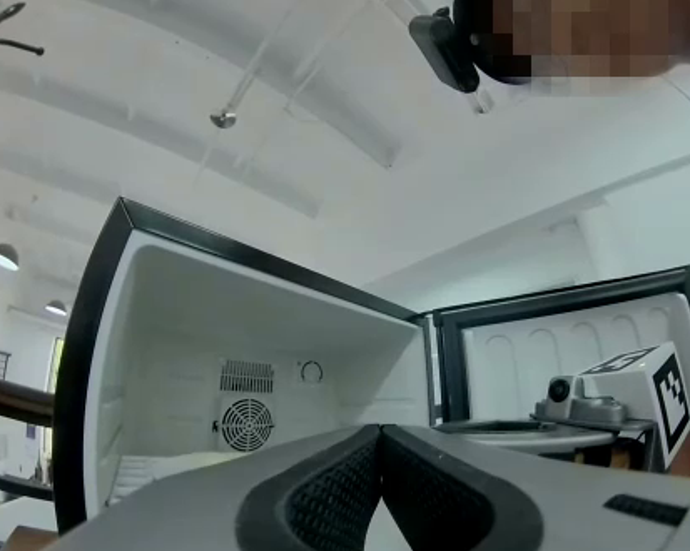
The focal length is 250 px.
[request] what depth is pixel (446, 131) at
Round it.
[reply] 2.9 m.
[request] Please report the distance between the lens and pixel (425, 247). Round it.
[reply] 3.2 m.
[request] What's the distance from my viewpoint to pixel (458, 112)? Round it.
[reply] 2.6 m.
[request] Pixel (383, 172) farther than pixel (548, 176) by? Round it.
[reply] 1.4 m.
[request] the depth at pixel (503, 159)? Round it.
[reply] 2.6 m.
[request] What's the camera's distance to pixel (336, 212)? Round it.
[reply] 4.3 m.
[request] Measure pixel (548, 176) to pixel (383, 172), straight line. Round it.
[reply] 2.2 m.
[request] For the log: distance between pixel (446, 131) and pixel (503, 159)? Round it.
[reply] 0.8 m.
